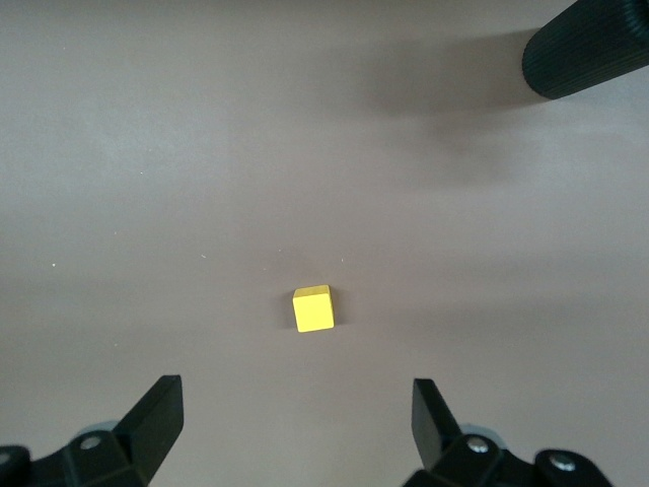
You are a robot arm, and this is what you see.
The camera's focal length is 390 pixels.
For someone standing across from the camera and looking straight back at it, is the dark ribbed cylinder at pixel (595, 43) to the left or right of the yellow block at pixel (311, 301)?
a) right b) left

b) left

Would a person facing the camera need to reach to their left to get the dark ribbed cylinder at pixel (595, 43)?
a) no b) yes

b) yes

